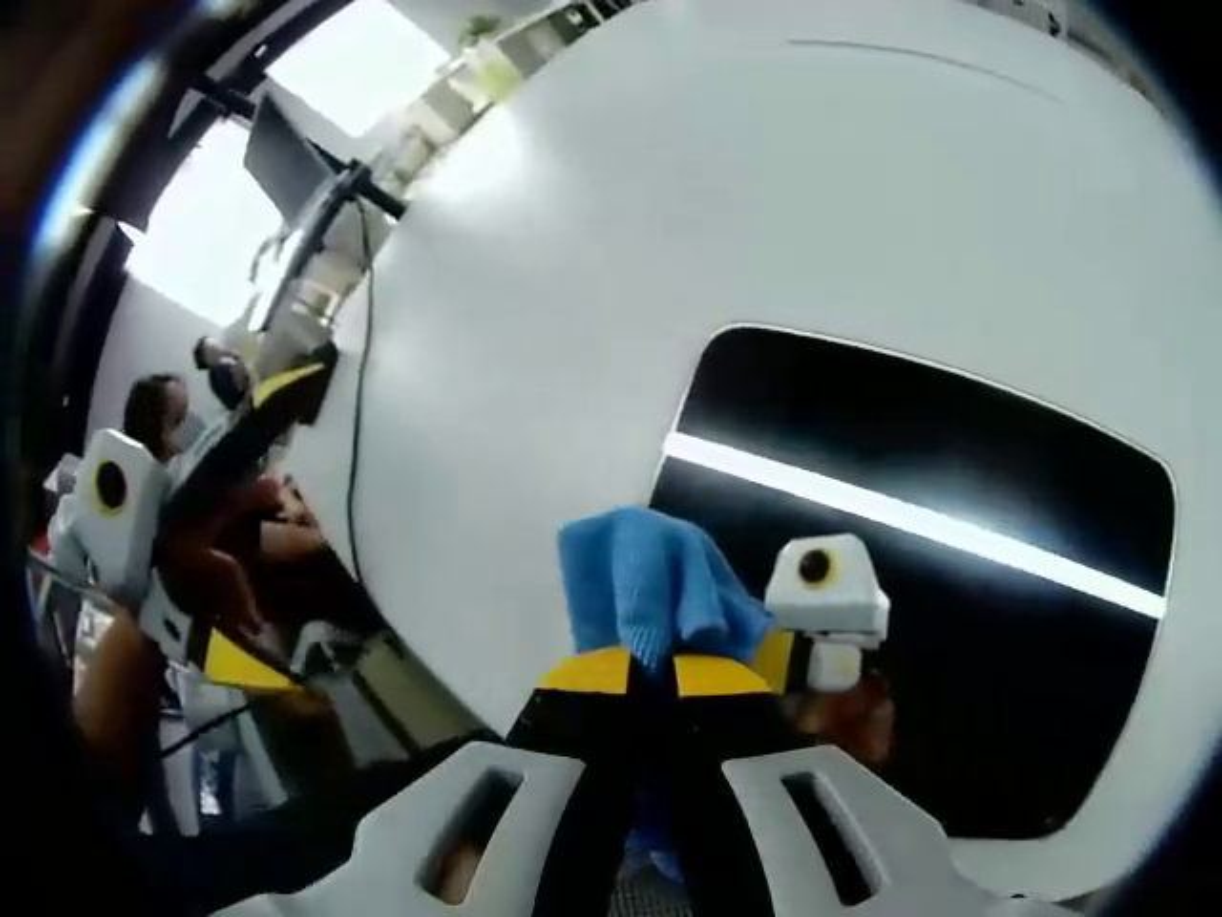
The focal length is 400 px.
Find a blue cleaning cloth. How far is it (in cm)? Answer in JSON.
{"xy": [652, 587], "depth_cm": 10.7}
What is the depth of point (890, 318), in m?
0.125
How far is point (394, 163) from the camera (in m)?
2.754
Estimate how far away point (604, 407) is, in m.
0.171
